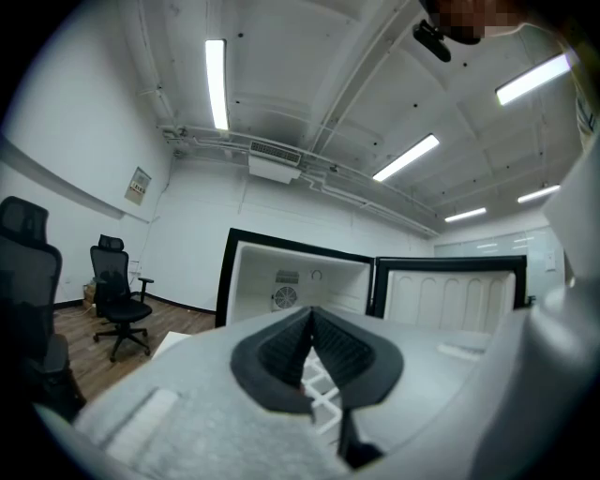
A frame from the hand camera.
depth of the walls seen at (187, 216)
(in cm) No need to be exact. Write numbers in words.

two hundred forty-three centimetres

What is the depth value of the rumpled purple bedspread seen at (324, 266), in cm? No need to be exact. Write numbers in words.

not in view

